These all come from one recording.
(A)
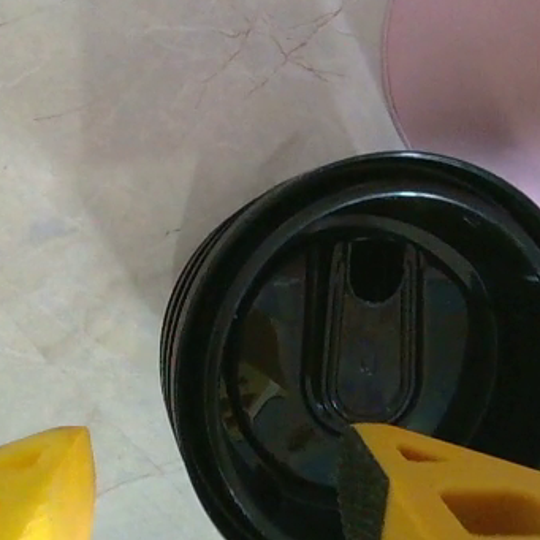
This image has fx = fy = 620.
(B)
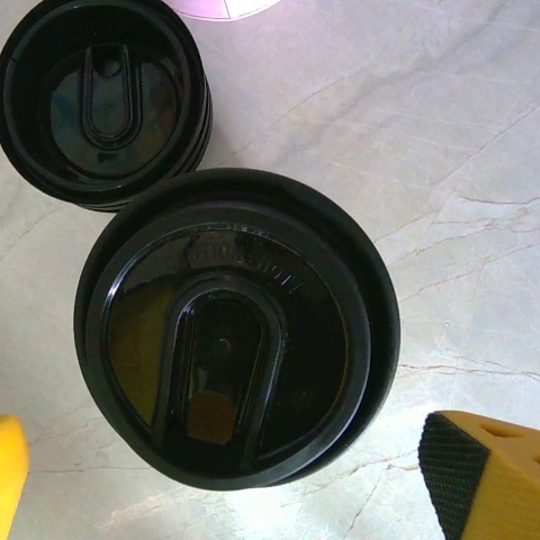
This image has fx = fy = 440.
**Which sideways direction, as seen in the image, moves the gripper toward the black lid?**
Left

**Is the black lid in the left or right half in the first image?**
Right

